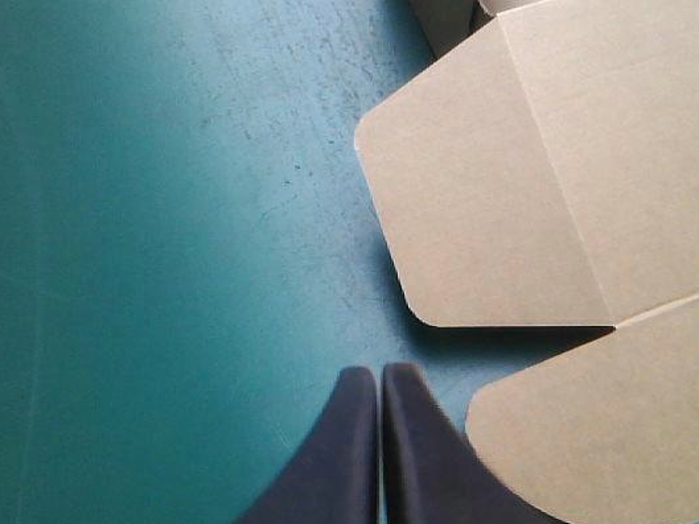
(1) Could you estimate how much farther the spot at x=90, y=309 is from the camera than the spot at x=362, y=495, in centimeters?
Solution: Something like 32.8 cm.
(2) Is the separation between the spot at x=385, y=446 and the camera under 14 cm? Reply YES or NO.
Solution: YES.
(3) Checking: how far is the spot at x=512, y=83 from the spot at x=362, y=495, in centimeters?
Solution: approx 31.1 cm
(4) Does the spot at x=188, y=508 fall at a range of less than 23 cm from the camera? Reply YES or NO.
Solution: NO.
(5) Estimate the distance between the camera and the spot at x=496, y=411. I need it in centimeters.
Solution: It's roughly 34.5 cm from the lens.
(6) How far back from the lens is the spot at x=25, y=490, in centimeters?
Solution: Around 36.4 cm.
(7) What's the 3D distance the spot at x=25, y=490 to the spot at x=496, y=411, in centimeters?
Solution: 25.5 cm
